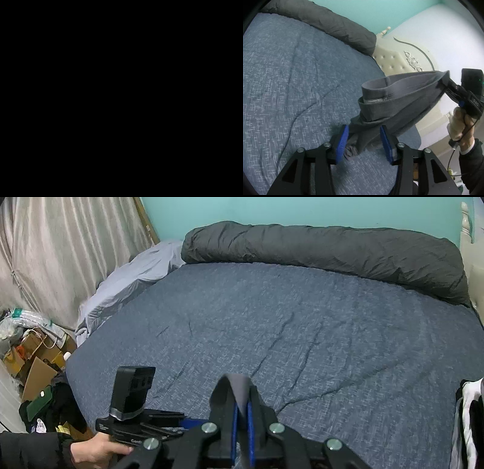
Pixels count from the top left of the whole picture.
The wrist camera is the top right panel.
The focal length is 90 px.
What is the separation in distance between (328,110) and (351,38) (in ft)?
2.76

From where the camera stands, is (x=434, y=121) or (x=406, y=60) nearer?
(x=434, y=121)

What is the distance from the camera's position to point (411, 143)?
21.99 inches

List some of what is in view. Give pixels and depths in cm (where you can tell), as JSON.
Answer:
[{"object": "elastic waistband", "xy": [393, 103]}, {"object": "blue-grey speckled bedspread", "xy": [295, 78], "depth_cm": 23.5}]

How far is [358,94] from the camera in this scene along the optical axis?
0.47 m

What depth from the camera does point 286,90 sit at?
0.631 feet

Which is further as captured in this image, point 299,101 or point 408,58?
point 408,58

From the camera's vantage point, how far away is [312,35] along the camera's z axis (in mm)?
449

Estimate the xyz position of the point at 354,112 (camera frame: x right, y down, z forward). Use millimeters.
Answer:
(-36, 40, 369)

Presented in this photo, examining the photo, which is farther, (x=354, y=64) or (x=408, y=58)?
(x=408, y=58)

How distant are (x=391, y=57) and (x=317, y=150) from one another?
1201mm

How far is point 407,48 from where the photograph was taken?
90.6 centimetres

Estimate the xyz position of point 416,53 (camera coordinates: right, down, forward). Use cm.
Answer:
(61.3, -58.0, 84.8)

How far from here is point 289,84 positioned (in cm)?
20.6

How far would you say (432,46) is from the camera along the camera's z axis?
28.88 inches

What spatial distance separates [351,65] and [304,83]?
16.13 inches

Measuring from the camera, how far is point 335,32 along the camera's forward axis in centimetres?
65.6

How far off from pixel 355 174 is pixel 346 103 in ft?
0.84
